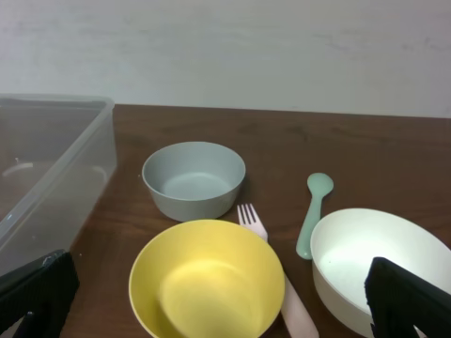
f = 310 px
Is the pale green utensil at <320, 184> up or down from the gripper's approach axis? down
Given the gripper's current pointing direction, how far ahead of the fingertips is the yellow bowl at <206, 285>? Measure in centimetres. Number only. 13.2
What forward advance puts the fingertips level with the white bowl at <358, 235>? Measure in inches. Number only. 6.8
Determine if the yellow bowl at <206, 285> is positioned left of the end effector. yes
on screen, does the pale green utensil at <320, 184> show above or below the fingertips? above
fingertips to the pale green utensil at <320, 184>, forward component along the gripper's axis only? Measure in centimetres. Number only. 27.2
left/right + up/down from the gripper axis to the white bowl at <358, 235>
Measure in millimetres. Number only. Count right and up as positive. [137, -112]
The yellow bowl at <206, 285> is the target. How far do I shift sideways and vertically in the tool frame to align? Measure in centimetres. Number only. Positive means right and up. [-1.1, -13.8]
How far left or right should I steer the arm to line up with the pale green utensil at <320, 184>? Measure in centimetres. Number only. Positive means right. 13.0
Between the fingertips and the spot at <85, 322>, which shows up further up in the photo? the fingertips
